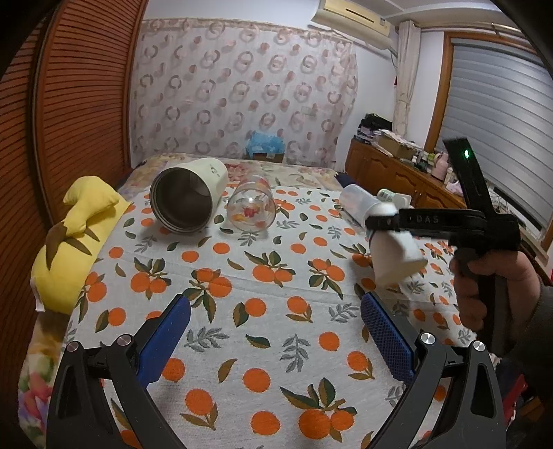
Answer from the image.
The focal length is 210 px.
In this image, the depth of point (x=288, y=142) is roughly 2.10 m.
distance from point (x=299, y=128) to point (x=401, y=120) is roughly 1.13 m
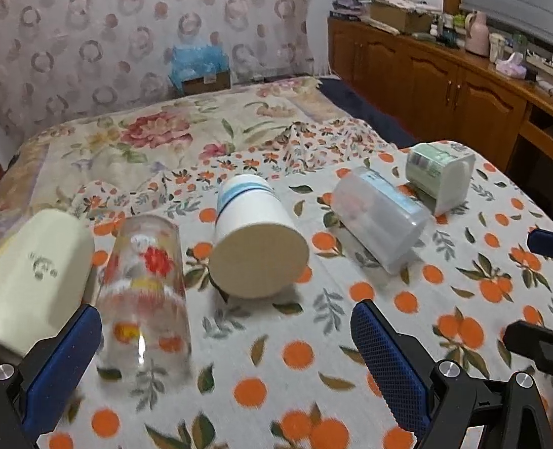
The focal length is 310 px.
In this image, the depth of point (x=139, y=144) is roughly 0.97 m.
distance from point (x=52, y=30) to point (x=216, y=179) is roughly 1.59 m
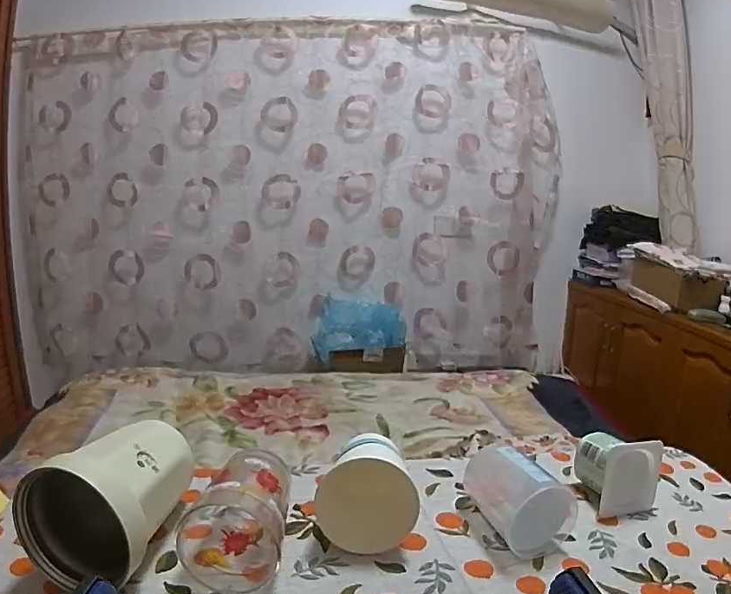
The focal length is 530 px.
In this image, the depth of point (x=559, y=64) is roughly 2.25 m.
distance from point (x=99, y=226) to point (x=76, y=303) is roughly 0.35 m
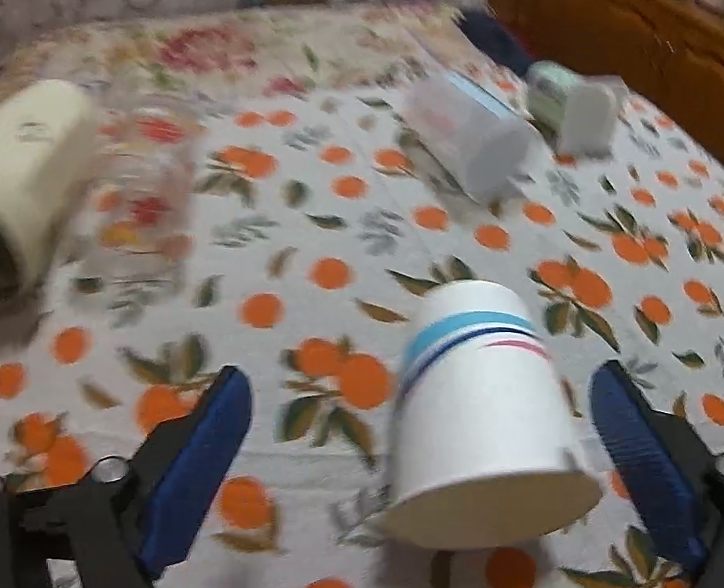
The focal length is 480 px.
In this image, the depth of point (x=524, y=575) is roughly 0.16 m.
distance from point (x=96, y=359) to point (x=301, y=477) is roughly 0.11 m
